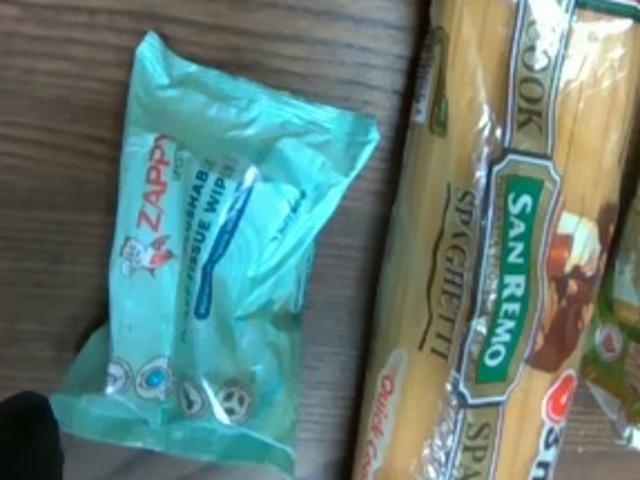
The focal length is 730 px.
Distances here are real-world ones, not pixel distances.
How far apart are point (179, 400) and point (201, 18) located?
0.403 feet

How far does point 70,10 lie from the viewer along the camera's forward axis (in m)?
0.24

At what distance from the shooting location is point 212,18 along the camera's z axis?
24.3 centimetres

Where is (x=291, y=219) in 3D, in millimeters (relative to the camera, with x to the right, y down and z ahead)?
(-8, -7, 232)

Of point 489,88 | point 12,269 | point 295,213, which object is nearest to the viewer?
point 489,88

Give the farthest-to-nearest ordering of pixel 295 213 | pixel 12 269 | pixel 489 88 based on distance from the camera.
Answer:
1. pixel 12 269
2. pixel 295 213
3. pixel 489 88

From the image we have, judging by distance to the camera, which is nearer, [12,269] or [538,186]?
[538,186]

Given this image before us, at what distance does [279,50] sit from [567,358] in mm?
142

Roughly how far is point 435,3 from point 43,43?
127mm

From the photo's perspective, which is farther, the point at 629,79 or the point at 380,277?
the point at 380,277

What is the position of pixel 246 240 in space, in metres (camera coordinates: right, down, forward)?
(-0.022, 0.000, 0.229)

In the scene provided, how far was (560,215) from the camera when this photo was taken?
0.723 ft

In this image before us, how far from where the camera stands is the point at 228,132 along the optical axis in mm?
232

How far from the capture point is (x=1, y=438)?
92 mm

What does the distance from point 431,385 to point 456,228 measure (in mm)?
50

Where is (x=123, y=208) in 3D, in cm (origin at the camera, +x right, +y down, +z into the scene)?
(-5.8, -1.0, 23.0)

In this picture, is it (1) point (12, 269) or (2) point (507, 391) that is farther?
(1) point (12, 269)

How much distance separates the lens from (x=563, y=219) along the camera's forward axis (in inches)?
8.71

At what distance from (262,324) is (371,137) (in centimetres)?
7.1

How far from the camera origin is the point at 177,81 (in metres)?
0.24

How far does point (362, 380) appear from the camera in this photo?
0.907 feet

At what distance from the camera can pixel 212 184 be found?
0.22 metres
